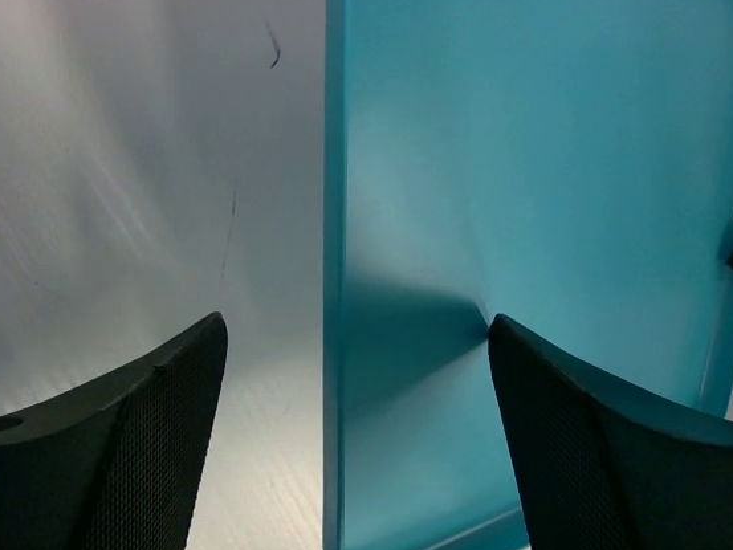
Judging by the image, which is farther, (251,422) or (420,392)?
(251,422)

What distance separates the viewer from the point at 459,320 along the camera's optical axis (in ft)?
0.462

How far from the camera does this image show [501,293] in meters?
0.146

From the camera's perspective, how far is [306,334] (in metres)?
0.214

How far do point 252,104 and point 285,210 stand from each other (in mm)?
40

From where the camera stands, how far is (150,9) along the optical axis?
0.511ft

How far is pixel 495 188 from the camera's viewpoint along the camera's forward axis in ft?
0.448

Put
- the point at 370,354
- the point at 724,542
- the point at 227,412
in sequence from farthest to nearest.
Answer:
the point at 227,412
the point at 370,354
the point at 724,542

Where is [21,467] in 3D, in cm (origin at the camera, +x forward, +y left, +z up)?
(5.9, 3.9, -2.2)

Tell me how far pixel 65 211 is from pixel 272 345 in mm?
87

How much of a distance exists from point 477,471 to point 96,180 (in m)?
0.144

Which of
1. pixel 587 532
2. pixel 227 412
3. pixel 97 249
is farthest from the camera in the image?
pixel 227 412

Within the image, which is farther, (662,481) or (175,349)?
(175,349)

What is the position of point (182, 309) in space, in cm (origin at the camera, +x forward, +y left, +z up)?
(17.7, 6.3, -1.2)

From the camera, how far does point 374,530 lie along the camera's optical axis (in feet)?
0.473

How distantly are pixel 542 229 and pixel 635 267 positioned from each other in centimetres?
4.9

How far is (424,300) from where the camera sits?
0.133m

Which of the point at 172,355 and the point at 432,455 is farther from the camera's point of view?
the point at 432,455

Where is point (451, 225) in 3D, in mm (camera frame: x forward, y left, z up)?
(132, -22, 12)

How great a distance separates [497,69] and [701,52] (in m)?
0.091

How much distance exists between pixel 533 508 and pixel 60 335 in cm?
13.7

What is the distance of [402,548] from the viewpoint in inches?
5.93

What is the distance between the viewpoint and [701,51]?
0.168 metres
